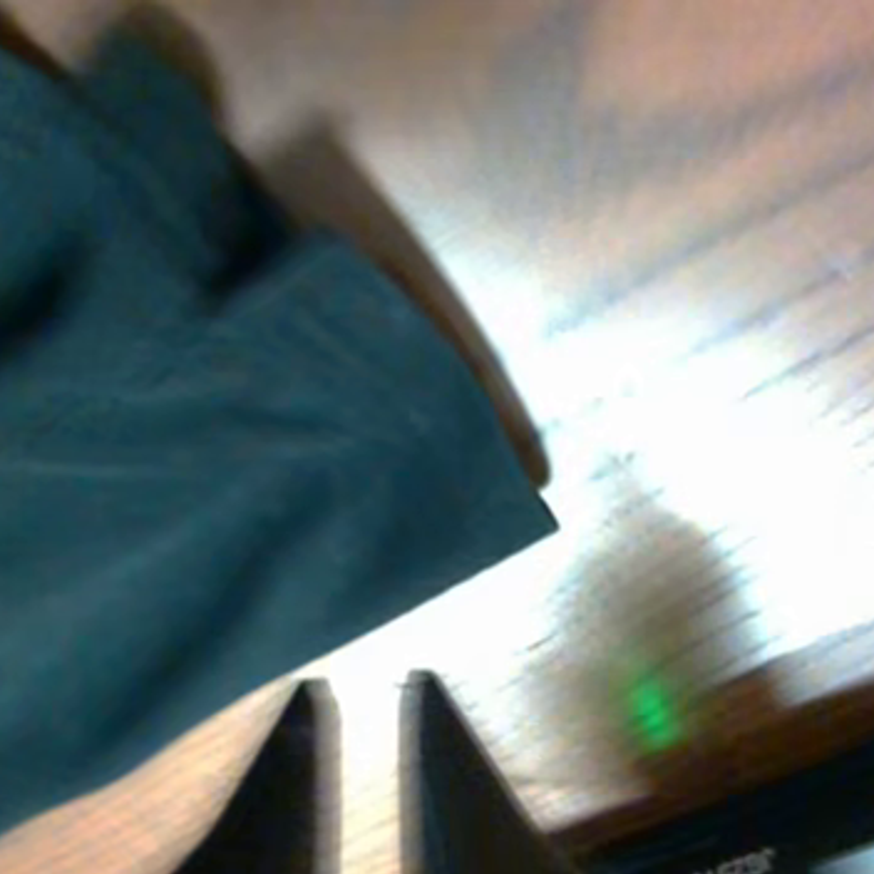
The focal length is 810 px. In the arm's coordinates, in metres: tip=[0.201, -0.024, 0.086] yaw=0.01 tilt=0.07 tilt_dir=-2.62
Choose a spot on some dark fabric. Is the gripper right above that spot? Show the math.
Dark fabric: at (40, 445)
Where the gripper would land: (392, 405)
Offset right in the image: about -0.084 m
Offset up in the image: about -0.013 m
Image right, in the arm's axes = (cos(yaw), sin(yaw)) = (cos(0.01), sin(0.01)) = (1.000, 0.010)
Image up, in the arm's axes = (-sin(yaw), cos(yaw)) = (-0.010, 1.000)
Move = offset right * image right + offset up * image up = -0.084 * (1.000, 0.010) + (-0.013) * (-0.010, 1.000) = (-0.084, -0.014) m
Goal = tip + move = (0.201, -0.024) + (-0.084, -0.014) = (0.117, -0.038) m
Distance to move = sqrt((-0.084)^2 + (-0.014)^2) = 0.085 m
Lined up (within 0.02 m)? 0.085 >= 0.02, so no
